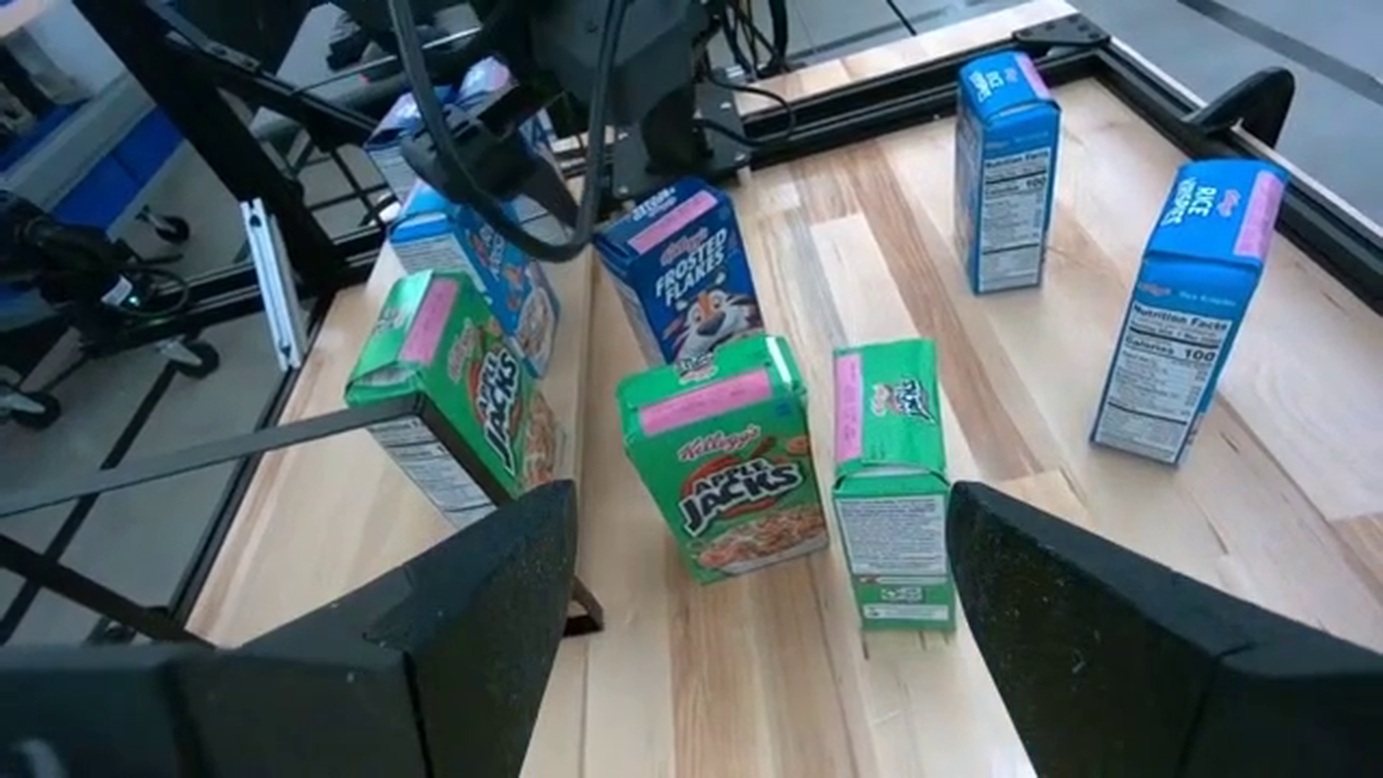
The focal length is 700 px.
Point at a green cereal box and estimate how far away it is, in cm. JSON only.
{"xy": [714, 409], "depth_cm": 28.4}
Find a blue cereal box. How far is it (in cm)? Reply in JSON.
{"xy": [1213, 234], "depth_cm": 27.1}
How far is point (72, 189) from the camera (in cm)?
200.0
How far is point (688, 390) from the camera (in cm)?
28.7
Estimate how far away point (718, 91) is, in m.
0.691
